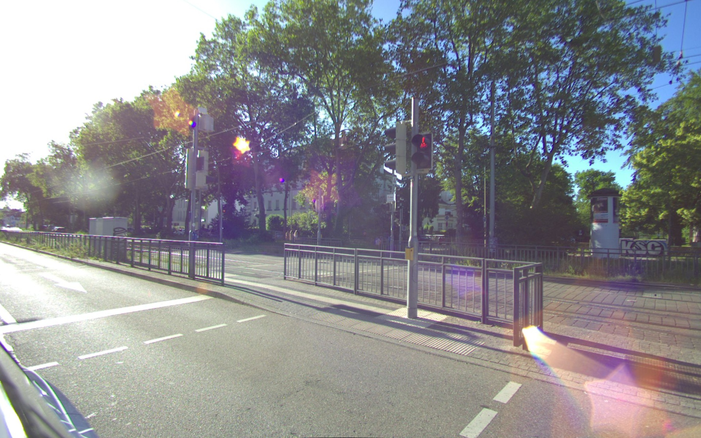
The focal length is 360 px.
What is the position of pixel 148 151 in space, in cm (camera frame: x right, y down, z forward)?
(-2412, -785, 4457)

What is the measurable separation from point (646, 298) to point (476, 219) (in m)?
39.1

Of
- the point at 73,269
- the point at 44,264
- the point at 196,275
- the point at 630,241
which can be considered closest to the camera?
the point at 196,275

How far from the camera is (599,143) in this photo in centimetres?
1947

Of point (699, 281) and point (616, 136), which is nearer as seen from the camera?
point (699, 281)

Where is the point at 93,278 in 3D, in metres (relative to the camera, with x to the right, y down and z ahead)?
(-7.24, 1.70, 10.49)

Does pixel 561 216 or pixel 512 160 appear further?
pixel 512 160

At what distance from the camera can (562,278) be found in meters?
11.1

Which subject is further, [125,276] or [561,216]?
[561,216]

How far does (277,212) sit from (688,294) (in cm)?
6034

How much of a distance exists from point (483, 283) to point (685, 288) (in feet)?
16.1

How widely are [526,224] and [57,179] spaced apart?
8395 centimetres

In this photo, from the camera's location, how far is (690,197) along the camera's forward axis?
2896 centimetres

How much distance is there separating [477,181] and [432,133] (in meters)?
43.6

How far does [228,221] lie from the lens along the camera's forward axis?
1639 inches

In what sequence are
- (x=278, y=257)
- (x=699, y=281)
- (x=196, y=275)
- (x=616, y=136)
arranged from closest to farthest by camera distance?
(x=196, y=275), (x=699, y=281), (x=278, y=257), (x=616, y=136)

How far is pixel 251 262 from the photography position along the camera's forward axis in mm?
15365

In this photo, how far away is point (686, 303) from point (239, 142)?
138 ft

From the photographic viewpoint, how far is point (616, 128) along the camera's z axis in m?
21.9

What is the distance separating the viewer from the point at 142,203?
207ft

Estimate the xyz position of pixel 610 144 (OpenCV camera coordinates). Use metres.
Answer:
(16.53, -4.41, 22.66)

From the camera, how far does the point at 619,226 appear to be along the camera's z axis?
20652 mm

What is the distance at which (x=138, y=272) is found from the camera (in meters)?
10.8
